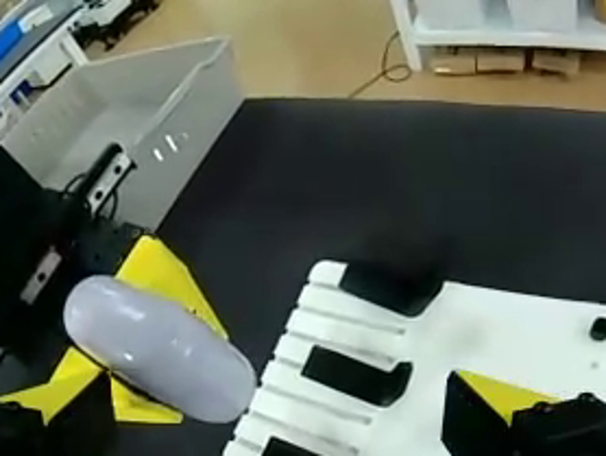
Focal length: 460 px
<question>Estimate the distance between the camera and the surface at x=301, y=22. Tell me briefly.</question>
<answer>Roughly 226.4 cm.</answer>
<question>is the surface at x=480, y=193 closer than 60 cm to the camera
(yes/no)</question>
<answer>yes</answer>
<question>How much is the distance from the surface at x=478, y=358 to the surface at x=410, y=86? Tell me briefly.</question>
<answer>About 154.5 cm.</answer>
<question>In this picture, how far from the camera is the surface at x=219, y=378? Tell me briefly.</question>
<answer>The depth is 11.2 cm.</answer>
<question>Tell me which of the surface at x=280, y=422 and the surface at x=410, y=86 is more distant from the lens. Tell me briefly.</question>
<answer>The surface at x=410, y=86.</answer>
